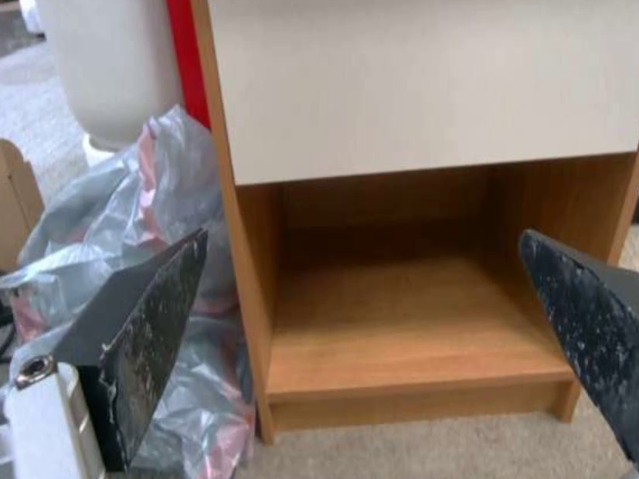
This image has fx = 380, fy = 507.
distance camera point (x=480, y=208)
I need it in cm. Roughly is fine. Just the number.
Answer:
66
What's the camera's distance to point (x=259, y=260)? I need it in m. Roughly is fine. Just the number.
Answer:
0.44
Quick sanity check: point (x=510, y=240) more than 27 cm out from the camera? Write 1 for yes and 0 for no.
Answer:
1
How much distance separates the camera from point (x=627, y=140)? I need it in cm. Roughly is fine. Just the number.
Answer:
32
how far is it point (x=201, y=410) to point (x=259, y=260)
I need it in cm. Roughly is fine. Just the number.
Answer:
14
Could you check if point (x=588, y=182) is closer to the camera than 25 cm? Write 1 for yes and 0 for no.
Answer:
0
